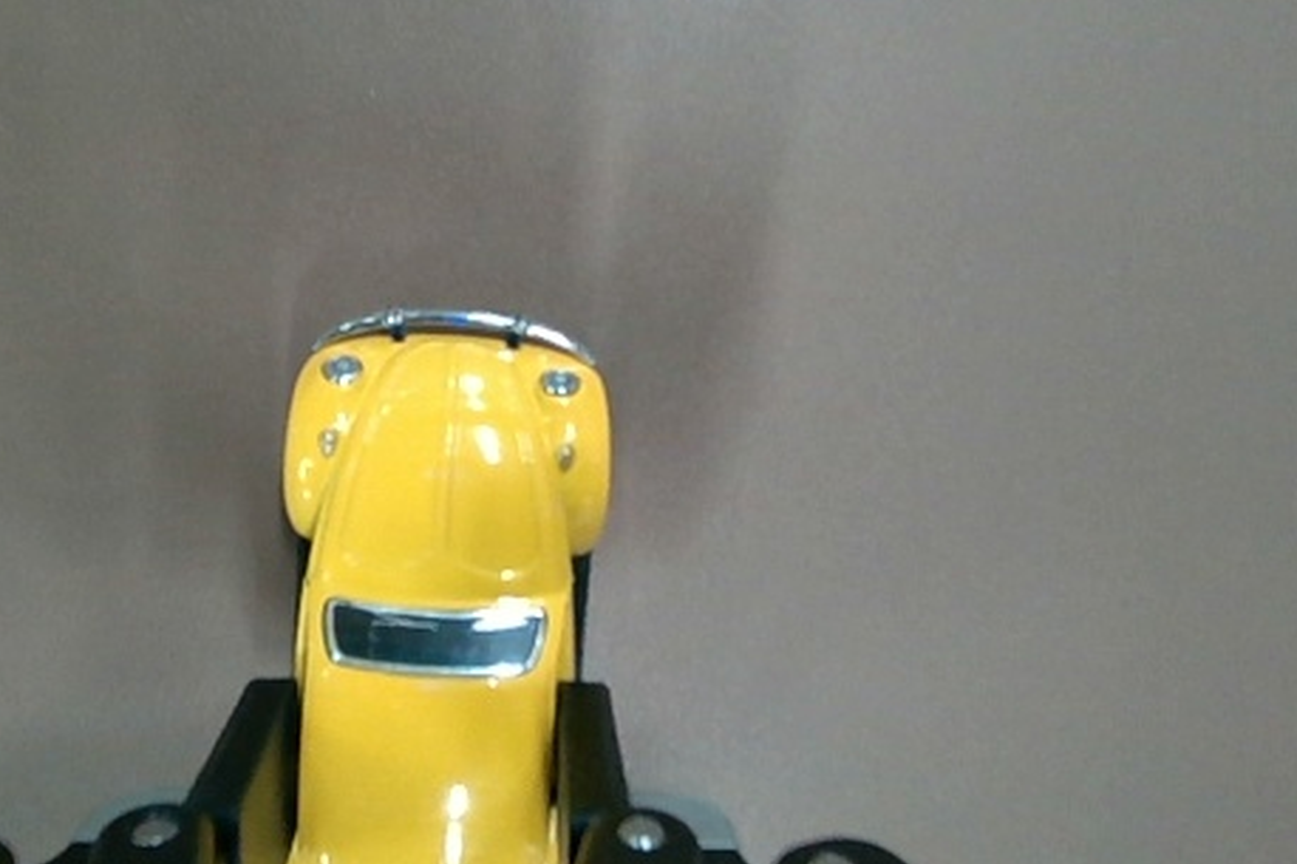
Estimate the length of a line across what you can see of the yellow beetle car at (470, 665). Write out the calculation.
Real span ~ 3.9 cm
Edge pixels: (296, 663), (576, 667)
Span in pixels = sqrt((576 - 296)**2 + (667 - 663)**2) = 280 px
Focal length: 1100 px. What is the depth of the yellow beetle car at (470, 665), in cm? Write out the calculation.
Depth = focal length * real span / span in pixels = 1100 * 3.9 / 280 = 15.3 cm
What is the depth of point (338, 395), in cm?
15.6
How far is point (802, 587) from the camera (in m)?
0.178
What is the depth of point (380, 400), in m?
0.152
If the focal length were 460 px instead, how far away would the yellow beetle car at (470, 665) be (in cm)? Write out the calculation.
Depth = focal length * real span / span in pixels = 460 * 3.9 / 280 = 6.4 cm
